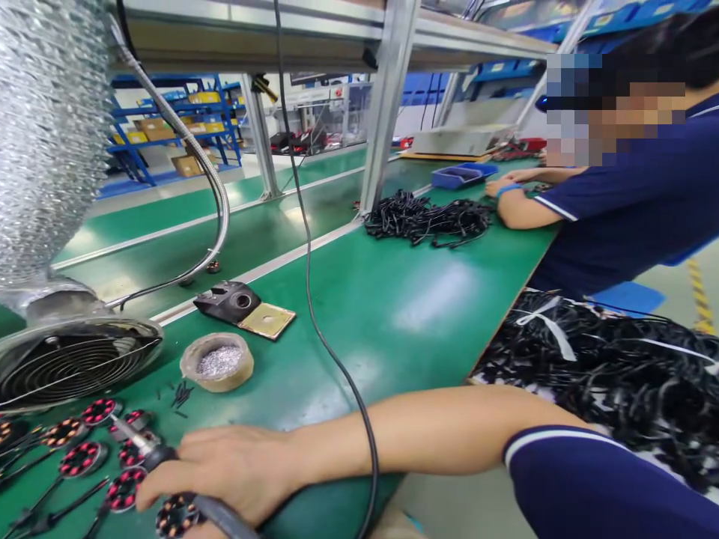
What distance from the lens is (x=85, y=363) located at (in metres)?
0.19

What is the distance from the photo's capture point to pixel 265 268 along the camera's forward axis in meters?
0.50

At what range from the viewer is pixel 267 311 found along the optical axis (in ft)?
1.26

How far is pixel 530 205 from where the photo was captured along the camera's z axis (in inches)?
27.88

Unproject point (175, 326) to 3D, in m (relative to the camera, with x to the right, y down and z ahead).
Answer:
(-0.315, 0.133, 0.343)

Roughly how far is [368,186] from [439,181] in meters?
0.47

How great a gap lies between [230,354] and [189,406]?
3.62 inches

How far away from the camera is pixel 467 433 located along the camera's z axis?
0.24m

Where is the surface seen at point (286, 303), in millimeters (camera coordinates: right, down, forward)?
(-133, 85, 418)

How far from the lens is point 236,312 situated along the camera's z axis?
0.34 metres

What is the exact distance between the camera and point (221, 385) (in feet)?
0.82

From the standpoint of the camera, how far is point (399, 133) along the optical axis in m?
2.02

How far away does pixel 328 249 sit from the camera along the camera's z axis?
23.29 inches

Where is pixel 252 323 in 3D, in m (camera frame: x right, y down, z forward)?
(-0.174, 0.120, 0.361)

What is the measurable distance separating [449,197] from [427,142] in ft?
2.30
